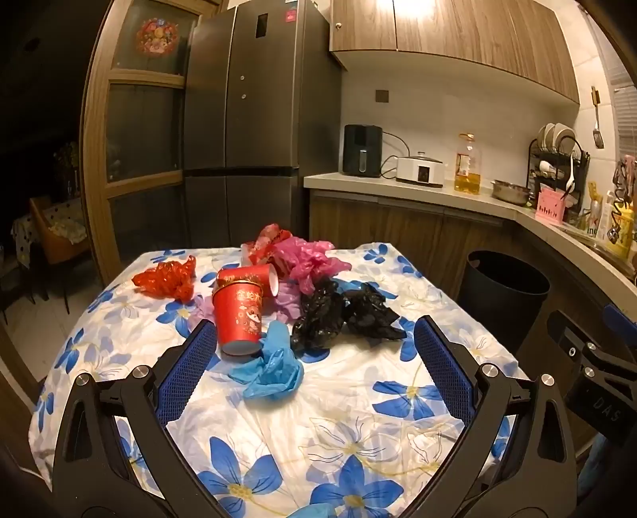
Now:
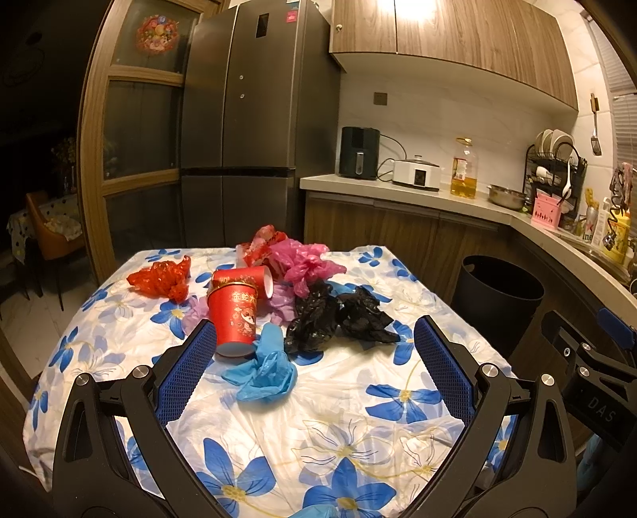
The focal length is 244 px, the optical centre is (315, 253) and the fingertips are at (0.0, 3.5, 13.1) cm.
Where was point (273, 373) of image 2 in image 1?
[280, 371]
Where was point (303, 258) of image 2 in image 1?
[309, 256]
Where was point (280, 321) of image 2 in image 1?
[286, 319]
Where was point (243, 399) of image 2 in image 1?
[249, 396]
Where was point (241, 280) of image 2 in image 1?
[246, 279]
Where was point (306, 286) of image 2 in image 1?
[312, 284]
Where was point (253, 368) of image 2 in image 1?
[259, 366]
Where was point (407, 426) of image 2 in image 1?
[415, 422]
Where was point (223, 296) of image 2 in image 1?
[228, 294]
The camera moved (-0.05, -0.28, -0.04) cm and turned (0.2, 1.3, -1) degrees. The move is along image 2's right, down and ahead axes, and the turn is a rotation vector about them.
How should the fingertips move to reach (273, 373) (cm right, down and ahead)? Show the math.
Match in image 1: (280, 371)
Lens distortion: too large to triangulate
Depth ≈ 23.5 cm
Right of the camera ≈ -4.5 cm
Down from the camera ≈ 12.8 cm
From the fingertips = (right, down, depth) - fingertips = (-4.5, 12.8, 23.5) - (0.0, 3.5, 13.1) = (-4.5, 9.3, 10.4) cm
Is that point where the fingertips would close? no
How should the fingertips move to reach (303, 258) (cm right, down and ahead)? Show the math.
Match in image 1: (309, 256)
Lens distortion: small
Without the rotation = (309, 256) rotated by (-0.2, -1.3, 1) degrees = (303, 257)
Shift in y = 257 - 258 = -1 px, too small to triangulate
Depth ≈ 37.8 cm
Right of the camera = (x - centre x) * depth / focal length = (303 - 315) * 37.8 / 244 = -1.9 cm
Down from the camera = (y - centre y) * depth / focal length = (258 - 253) * 37.8 / 244 = 0.8 cm
From the fingertips = (right, down, depth) - fingertips = (-1.9, 0.8, 37.8) - (0.0, 3.5, 13.1) = (-1.9, -2.7, 24.7) cm
Is that point where the fingertips would close? no
